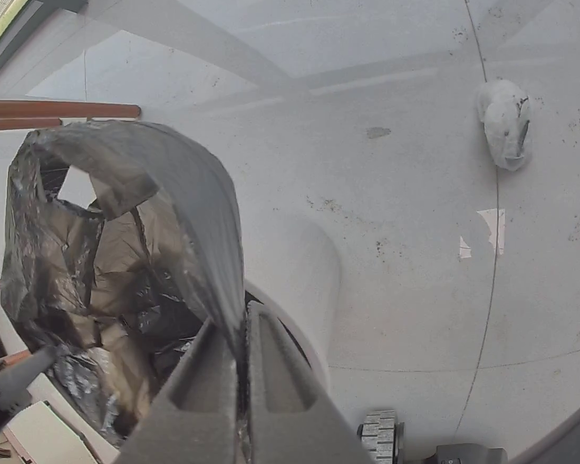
Between the surface at (473, 36) and the surface at (139, 10), the object deeper in the scene is the surface at (139, 10).
The distance of the surface at (51, 93) from the surface at (139, 10) is about 42 cm.
From the viewpoint of this photo, the surface at (473, 206) is 35 cm away.
The surface at (322, 132) is at a depth of 38 cm.
A string stretched from the surface at (473, 36) to the surface at (322, 132) would measure 25 cm.
